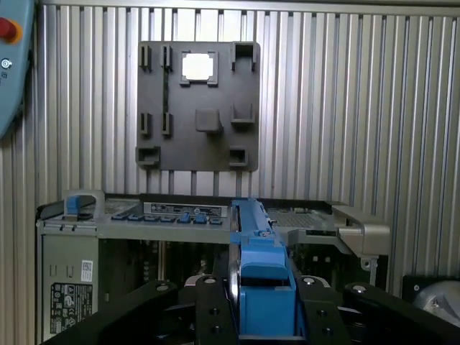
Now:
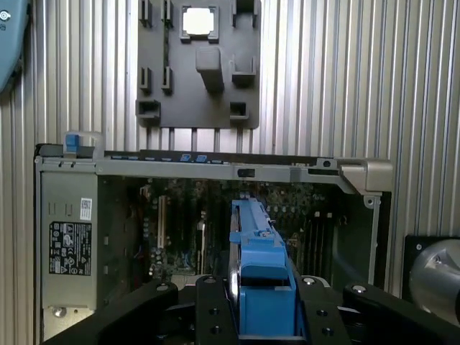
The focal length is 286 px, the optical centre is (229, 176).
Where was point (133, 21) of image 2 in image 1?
[132, 63]
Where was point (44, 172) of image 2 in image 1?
[46, 236]
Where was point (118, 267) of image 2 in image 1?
hidden
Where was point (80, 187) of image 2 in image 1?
[81, 250]
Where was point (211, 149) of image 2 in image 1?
[211, 191]
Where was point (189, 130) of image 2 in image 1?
[188, 172]
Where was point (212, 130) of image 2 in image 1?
[211, 172]
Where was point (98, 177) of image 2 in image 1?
[98, 240]
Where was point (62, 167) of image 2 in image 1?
[64, 231]
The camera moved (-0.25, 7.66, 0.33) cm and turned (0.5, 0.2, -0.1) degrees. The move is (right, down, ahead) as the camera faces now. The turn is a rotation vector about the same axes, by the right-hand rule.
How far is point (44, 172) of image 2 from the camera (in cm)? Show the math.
Match in image 1: (46, 236)
Lens distortion: small
Corrected for the turn = (46, 236) rotated by (-0.5, -0.2, 0.1) degrees = (44, 238)
Parallax in y = 238 − 172 = 66 px
Pixels from centre = 238 − 176 = 62 px
Depth = (focal length × move down − pixels from centre × move ahead) / parallax = (286 × 7.66 − 62 × 0.33) / 66 = (2190.76 − 20.46) / 66 = 2170.3 / 66 = 32.9 cm
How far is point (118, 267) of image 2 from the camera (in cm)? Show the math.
Match in image 1: hidden, so can't triangulate
Depth by eye ≈ 40.3 cm
